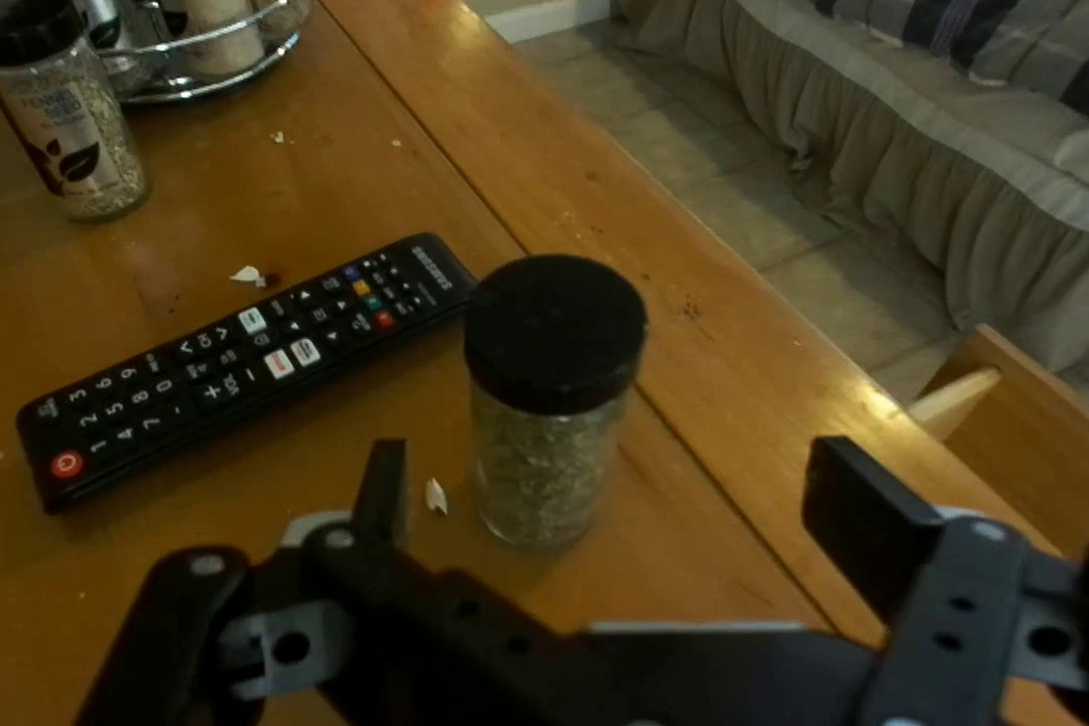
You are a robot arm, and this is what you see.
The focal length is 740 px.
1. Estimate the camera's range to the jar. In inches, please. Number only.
7.4
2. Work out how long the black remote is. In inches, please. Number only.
6.4
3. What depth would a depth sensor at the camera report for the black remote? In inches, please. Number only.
10.0
